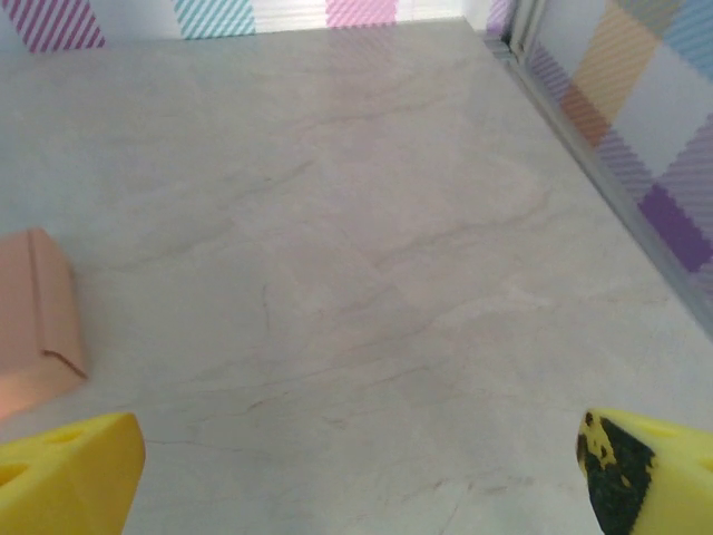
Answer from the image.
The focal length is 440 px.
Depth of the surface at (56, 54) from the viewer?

The depth is 49.2 centimetres.

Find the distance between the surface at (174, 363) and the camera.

Roughly 27.7 centimetres from the viewpoint.

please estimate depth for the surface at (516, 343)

It's about 29.1 centimetres away.

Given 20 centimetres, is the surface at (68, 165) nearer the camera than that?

no

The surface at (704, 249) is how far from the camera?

Estimated at 37.1 centimetres.

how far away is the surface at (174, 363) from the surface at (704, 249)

I get 43.2 centimetres.

